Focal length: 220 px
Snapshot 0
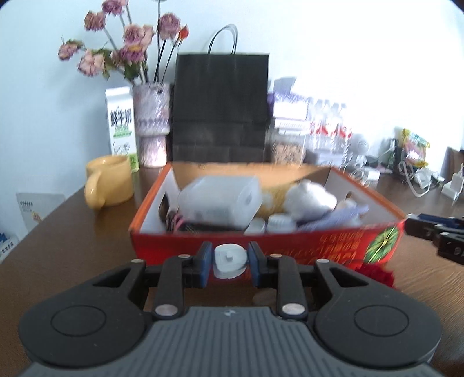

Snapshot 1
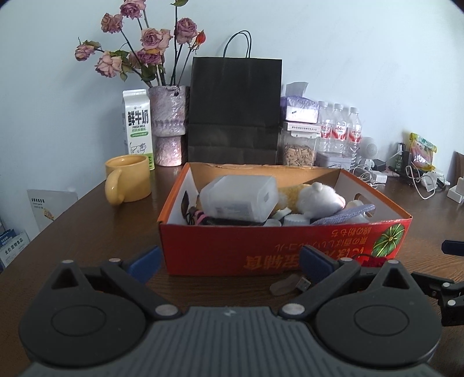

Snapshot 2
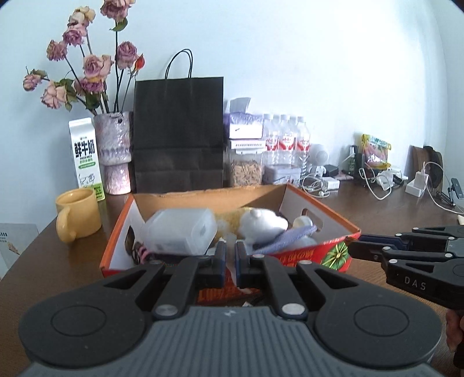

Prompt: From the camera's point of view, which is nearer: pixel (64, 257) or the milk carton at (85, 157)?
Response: Pixel (64, 257)

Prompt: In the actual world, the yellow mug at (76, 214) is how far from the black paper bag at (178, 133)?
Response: 0.342 metres

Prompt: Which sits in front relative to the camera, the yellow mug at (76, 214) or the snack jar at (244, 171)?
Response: The yellow mug

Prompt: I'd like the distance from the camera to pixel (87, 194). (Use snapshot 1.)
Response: 0.427 metres

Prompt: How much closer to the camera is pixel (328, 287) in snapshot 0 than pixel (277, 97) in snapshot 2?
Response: 0.611 metres

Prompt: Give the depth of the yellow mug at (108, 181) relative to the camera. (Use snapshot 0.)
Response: 0.351 metres

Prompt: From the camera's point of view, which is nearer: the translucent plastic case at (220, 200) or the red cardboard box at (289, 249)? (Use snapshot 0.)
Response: The red cardboard box

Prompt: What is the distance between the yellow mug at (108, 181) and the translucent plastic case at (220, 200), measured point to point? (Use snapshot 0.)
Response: 0.244 metres

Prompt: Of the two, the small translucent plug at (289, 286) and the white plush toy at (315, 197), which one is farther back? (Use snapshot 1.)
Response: The white plush toy

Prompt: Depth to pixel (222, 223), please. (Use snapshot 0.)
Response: 0.231 metres

